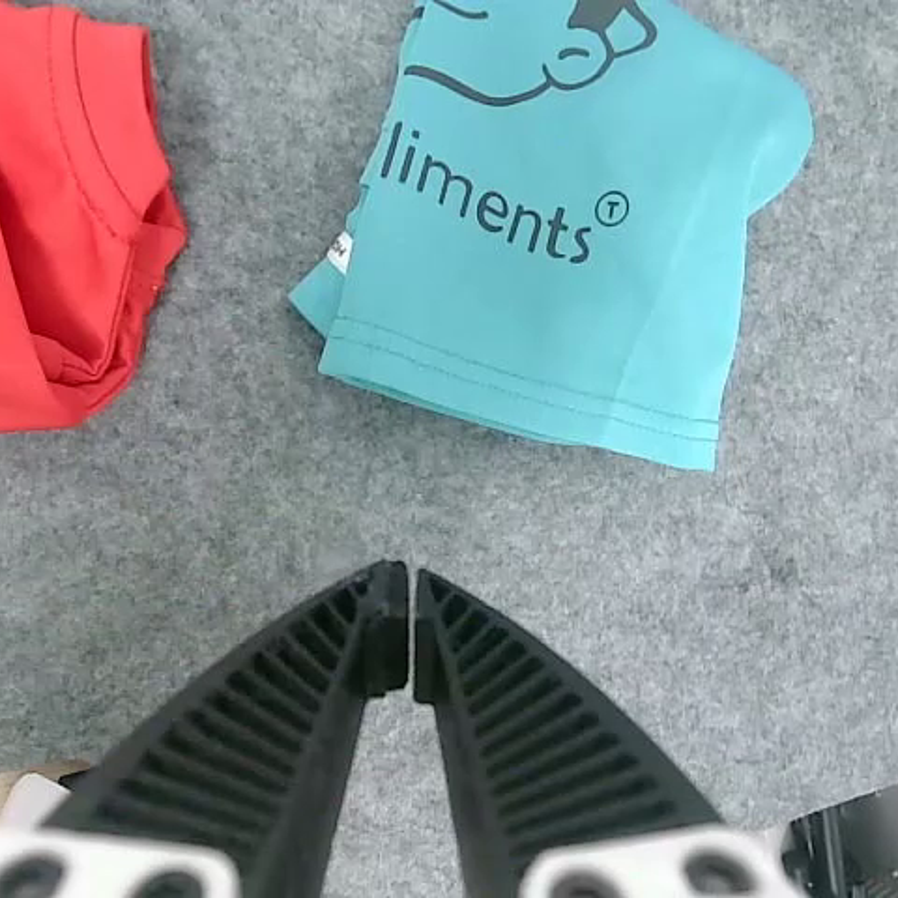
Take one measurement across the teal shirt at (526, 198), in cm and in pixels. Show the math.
Physical size ≈ 13.0 cm
Opposite edges: (374, 153), (743, 263)
Size in pixels = √((743 - 374)² + (263 - 153)²) = 385 px
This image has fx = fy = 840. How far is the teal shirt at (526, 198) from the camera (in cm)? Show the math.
Distance from the camera = focal length × physical size / size in pixels = 840 × 13.0 / 385 = 28.4 cm
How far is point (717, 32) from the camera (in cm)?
33.4
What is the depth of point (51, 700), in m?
0.26
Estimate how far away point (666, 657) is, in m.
0.33
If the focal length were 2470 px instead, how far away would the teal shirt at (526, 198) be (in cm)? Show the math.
Distance from the camera = focal length × physical size / size in pixels = 2470 × 13.0 / 385 = 83.4 cm
